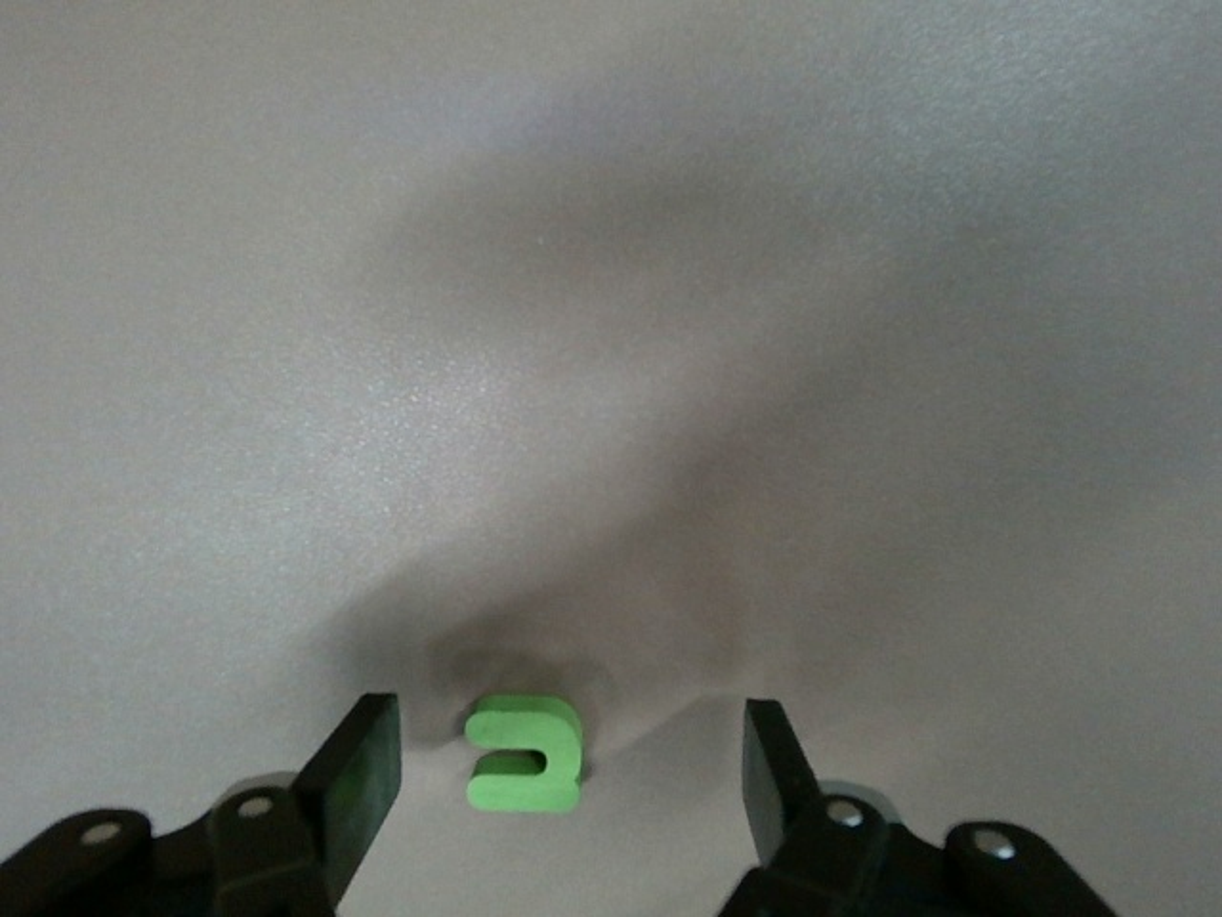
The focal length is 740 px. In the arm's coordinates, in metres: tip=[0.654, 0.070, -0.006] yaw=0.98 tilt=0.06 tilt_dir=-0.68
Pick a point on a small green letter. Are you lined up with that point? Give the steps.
Small green letter: pixel (522, 749)
Where the gripper would land: (570, 746)
Gap right in the picture: about -0.010 m
Gap up in the picture: about 0.001 m
Picture right, in the arm's axes = (cos(yaw), sin(yaw)) = (cos(0.98), sin(0.98)) = (0.557, 0.830)
Picture up, in the arm's axes = (-sin(yaw), cos(yaw)) = (-0.830, 0.557)
Move = gap right * picture right + gap up * picture up = -0.010 * (0.557, 0.830) + 0.001 * (-0.830, 0.557) = (-0.006, -0.008) m
Target = tip + move = (0.654, 0.070) + (-0.006, -0.008) = (0.648, 0.062) m
Distance to move = sqrt((-0.006)^2 + (-0.008)^2) = 0.010 m
Lined up (within 0.02 m)? 0.010 < 0.02, so yes
